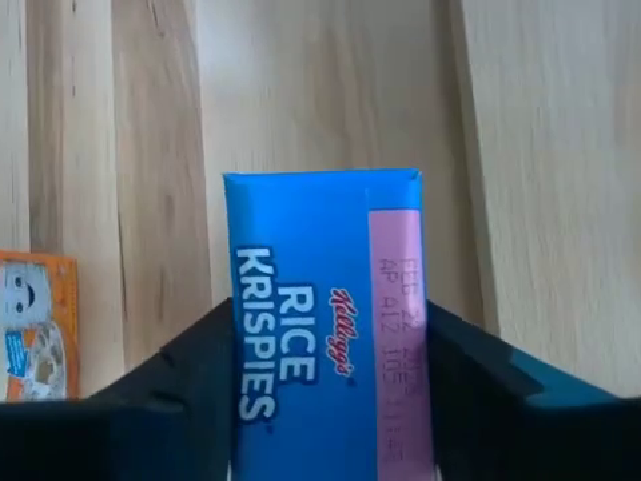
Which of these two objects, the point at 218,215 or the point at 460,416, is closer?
the point at 460,416

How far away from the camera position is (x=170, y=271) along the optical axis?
0.675 ft

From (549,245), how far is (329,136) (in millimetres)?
108

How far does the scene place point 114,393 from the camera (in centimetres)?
5.9

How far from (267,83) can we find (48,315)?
148mm

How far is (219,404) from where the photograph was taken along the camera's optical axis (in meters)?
0.074

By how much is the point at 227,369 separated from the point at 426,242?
15.5 centimetres

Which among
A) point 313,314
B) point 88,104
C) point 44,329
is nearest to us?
point 313,314

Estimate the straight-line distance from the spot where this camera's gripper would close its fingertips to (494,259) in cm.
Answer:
9.0

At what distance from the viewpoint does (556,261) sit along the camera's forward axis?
172 mm

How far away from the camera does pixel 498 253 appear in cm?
17.1

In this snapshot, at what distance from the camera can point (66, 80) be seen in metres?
0.210

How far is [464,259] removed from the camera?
21.6cm

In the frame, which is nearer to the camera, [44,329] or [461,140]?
[44,329]

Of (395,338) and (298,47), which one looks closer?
(395,338)

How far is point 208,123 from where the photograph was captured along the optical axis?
0.699ft

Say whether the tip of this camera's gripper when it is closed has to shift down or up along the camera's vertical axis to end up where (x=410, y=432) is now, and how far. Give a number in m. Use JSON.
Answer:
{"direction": "down", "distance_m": 0.019}

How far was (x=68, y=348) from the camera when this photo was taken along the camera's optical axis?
18.7 centimetres

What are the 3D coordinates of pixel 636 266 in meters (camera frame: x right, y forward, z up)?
(0.120, 0.174, -0.010)

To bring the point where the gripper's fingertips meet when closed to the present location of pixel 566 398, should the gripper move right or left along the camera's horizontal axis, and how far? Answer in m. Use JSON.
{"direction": "right", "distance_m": 0.031}

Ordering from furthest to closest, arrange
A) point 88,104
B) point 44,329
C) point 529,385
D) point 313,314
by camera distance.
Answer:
point 88,104, point 44,329, point 313,314, point 529,385

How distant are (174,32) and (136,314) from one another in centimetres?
14.4

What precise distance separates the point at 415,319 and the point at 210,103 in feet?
0.555

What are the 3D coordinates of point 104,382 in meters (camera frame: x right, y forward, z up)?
(-0.104, 0.199, -0.068)

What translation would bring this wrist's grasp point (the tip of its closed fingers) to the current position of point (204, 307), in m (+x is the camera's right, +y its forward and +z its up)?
(-0.058, 0.096, -0.014)

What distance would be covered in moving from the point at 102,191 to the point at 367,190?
0.549ft

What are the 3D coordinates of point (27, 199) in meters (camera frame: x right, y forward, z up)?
(-0.146, 0.203, 0.020)
